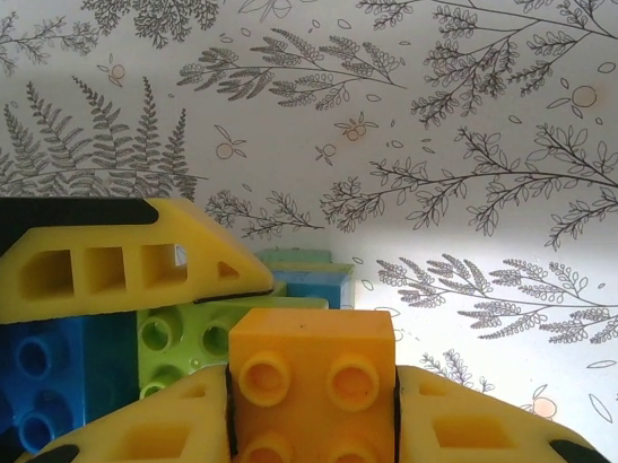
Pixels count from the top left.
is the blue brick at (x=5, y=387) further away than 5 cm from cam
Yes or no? Yes
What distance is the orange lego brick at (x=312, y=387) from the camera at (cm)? Approx. 8.3 cm
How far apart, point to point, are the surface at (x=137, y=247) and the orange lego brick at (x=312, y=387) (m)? Approx. 0.050 m
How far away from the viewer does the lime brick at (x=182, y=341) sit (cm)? Approx. 10.9 cm
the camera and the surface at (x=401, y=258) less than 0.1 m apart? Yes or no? No
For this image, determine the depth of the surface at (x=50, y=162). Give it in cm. Approx. 23.9 cm
